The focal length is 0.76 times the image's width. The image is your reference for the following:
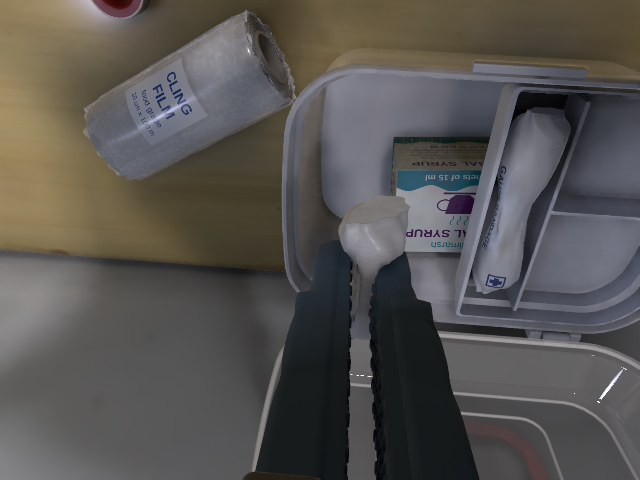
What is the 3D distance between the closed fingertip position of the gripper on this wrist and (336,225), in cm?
18.3

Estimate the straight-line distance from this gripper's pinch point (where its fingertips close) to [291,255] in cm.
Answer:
11.6

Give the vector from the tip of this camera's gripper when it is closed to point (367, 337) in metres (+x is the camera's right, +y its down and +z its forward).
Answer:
(0.001, 0.023, -0.010)

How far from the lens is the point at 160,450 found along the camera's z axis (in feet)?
0.878

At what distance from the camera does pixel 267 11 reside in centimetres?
28.4

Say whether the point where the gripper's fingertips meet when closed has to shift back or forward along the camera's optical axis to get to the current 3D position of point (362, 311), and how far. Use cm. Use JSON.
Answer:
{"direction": "back", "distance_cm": 1.8}

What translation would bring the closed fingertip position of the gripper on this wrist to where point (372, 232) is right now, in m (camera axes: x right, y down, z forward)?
(0.001, -0.011, -0.029)

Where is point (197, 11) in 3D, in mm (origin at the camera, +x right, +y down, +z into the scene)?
(-72, -134, 287)

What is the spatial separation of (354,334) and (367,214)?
0.133ft

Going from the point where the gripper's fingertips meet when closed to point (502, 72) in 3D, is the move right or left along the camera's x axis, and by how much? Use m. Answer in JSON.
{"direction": "right", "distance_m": 0.065}

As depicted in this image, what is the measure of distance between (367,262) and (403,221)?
0.062 feet

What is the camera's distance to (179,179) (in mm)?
352

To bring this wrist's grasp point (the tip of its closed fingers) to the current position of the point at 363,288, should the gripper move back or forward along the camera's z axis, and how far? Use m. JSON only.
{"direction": "back", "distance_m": 0.024}

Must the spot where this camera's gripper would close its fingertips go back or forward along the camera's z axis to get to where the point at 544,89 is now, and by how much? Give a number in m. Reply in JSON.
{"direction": "forward", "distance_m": 0.046}

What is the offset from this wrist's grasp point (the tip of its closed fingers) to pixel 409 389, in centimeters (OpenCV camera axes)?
(0.4, 2.1, -7.3)

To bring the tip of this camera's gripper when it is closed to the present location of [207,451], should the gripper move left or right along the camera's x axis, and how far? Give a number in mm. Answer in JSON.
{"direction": "left", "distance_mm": 76}

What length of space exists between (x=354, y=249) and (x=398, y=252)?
14 mm

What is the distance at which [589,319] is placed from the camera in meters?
0.290

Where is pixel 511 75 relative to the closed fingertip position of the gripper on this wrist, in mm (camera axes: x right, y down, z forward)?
(69, -79, 43)

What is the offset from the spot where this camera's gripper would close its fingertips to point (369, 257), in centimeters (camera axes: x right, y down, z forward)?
(0.0, -0.4, -2.9)
